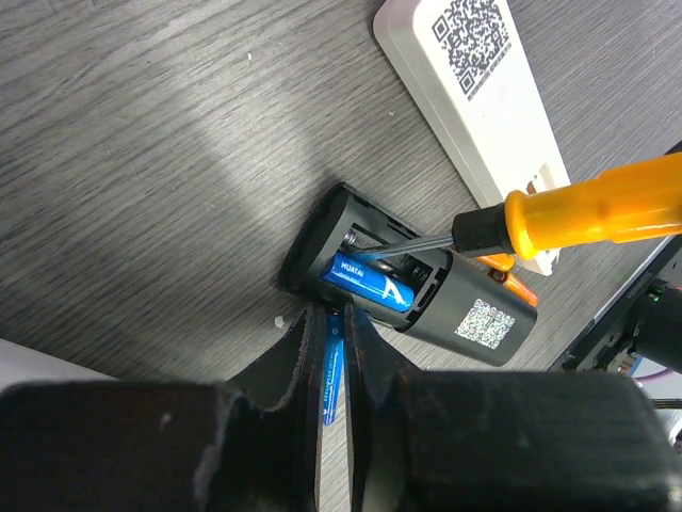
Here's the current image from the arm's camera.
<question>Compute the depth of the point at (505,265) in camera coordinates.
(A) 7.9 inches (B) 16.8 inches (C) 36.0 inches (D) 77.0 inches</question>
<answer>(A) 7.9 inches</answer>
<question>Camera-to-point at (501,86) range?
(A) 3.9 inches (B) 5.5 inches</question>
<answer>(B) 5.5 inches</answer>
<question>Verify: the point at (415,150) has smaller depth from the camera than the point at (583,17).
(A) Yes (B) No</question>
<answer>(A) Yes</answer>
